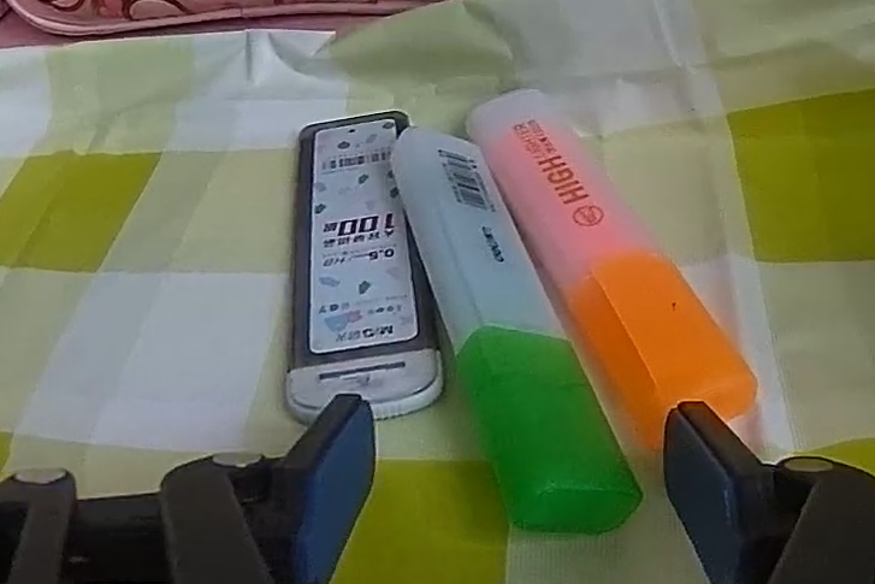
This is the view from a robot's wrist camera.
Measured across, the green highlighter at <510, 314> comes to 0.023m.
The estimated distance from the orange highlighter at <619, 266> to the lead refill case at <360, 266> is 0.061m.
